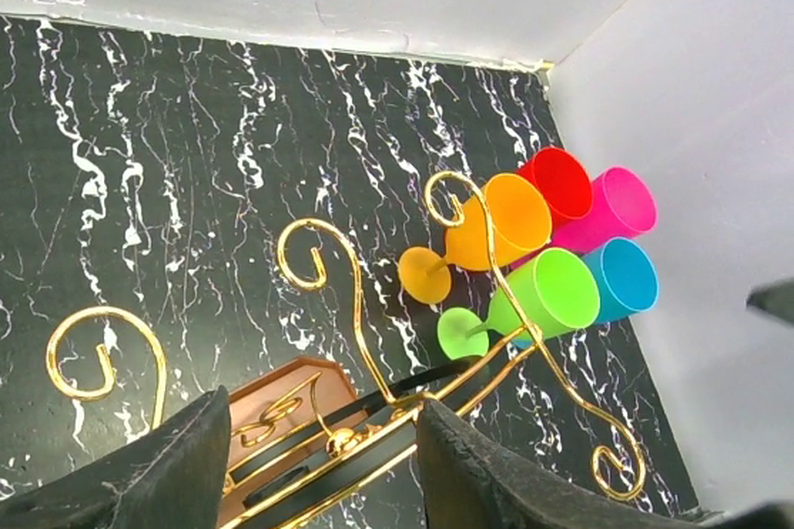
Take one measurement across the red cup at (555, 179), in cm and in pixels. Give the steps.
True span ≈ 8.3 cm
Endpoints: (538, 151), (580, 217)
Span in the image = √((580 − 538)² + (217 − 151)²) = 78 px
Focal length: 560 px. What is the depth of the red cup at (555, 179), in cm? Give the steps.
Distance from the camera = focal length × true span ÷ span in the image = 560 × 8.3 ÷ 78 = 59.6 cm
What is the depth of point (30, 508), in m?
0.07
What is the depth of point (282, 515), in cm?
25.8
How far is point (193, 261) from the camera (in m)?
0.56
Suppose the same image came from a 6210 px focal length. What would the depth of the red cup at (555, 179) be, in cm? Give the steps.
Distance from the camera = focal length × true span ÷ span in the image = 6210 × 8.3 ÷ 78 = 660.8 cm
